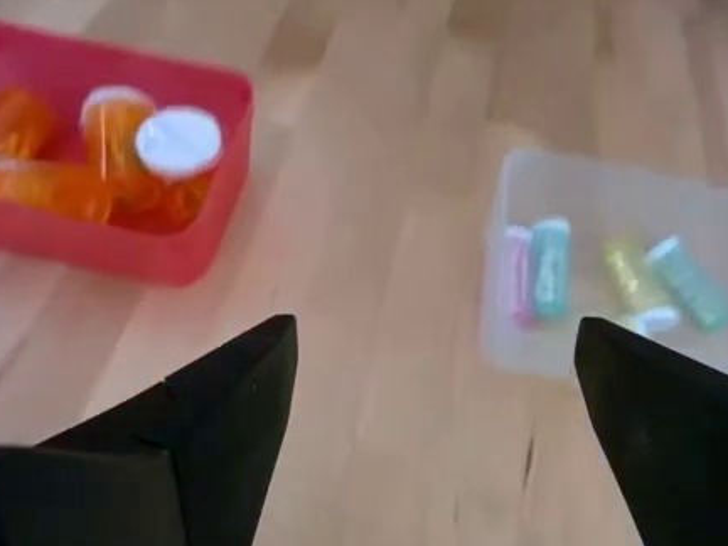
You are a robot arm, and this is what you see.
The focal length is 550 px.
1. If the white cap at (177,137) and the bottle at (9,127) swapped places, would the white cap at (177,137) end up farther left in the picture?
yes
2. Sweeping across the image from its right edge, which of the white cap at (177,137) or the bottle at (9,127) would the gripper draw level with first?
the white cap
